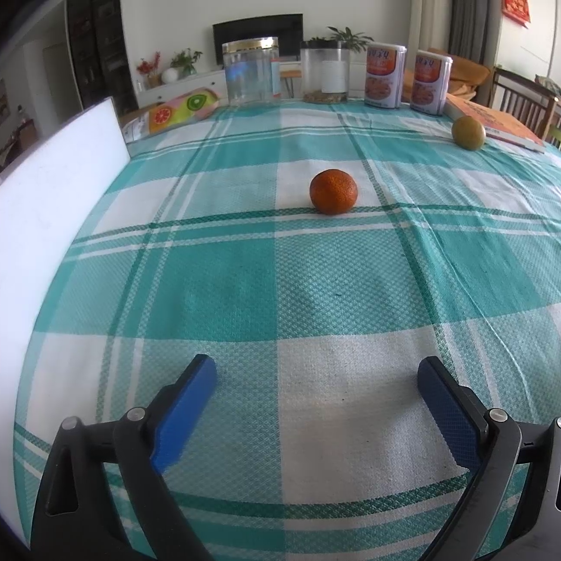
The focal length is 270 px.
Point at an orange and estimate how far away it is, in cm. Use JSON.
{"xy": [334, 187], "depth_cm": 16.3}
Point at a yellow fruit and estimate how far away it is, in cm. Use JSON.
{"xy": [468, 131], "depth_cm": 25.6}
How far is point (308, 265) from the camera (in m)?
0.150
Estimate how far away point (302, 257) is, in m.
0.153
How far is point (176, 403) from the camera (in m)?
0.074
